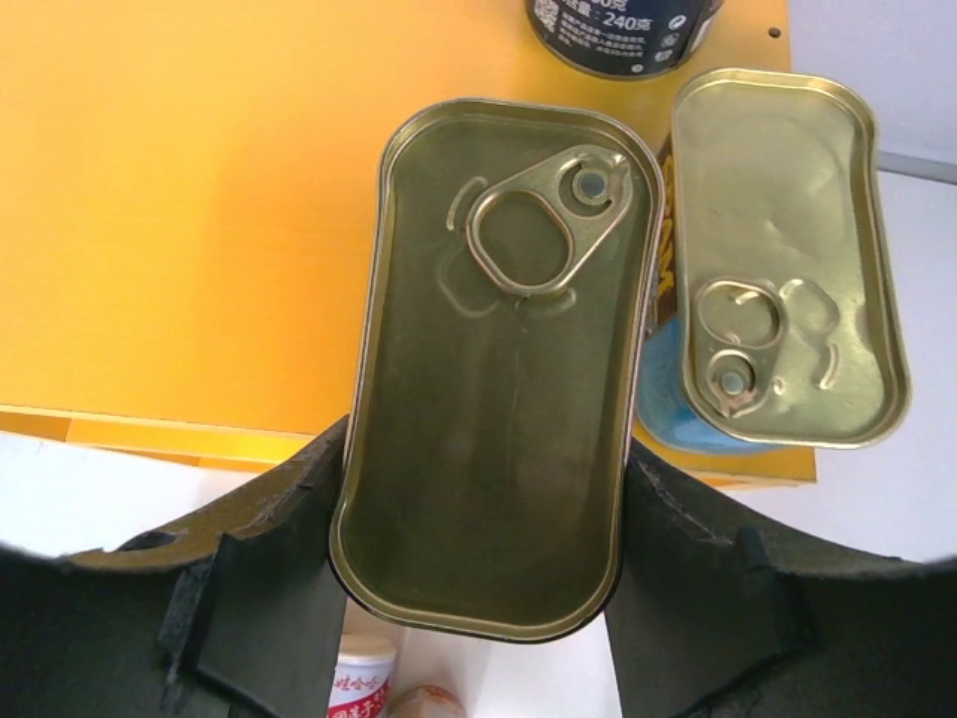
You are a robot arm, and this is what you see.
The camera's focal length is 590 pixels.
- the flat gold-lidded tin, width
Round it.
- 5 cm
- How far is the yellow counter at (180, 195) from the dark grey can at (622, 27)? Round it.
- 16 cm
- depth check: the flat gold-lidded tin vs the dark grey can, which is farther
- The dark grey can
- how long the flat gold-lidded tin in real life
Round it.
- 10 cm
